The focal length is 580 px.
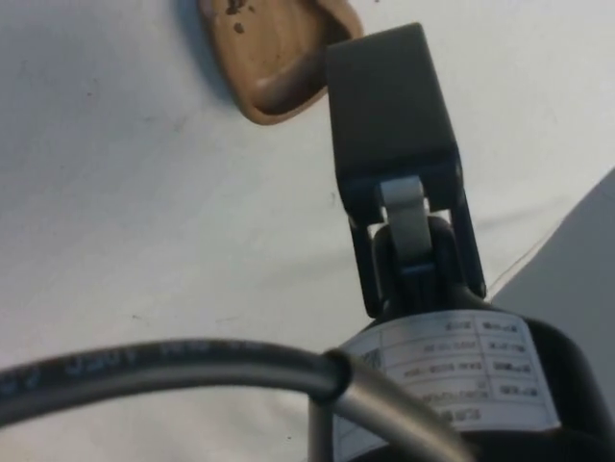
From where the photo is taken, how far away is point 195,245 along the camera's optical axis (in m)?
0.38

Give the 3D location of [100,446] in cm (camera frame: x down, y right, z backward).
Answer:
(16.9, -17.2, -48.7)

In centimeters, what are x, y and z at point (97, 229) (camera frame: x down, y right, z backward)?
(-0.7, -12.4, -34.3)

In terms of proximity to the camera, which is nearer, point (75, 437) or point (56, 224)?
point (56, 224)

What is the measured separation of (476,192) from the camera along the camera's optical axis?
0.47 m

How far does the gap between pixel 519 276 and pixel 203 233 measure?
36.1cm

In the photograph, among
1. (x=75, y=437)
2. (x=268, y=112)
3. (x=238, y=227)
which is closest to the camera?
(x=268, y=112)

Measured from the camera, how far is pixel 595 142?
0.49 meters

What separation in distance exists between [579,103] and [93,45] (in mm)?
356

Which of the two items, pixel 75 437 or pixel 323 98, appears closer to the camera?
pixel 323 98

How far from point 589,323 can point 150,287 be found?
0.57 m

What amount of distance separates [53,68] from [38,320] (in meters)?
0.17

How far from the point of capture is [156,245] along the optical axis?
370mm

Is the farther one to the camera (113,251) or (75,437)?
(75,437)

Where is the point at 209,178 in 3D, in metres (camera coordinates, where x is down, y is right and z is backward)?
(-0.038, -0.060, -0.352)

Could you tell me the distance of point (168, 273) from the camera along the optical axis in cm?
39.0

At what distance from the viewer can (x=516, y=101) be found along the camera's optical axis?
1.381ft

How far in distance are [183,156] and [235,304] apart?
14.4 centimetres

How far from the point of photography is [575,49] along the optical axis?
0.41 metres

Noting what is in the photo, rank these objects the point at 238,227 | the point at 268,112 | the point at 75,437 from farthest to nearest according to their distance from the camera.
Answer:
the point at 75,437 → the point at 238,227 → the point at 268,112

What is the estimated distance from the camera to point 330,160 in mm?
383

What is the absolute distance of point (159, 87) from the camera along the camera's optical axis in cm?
30.0

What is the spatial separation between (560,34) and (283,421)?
0.42 m
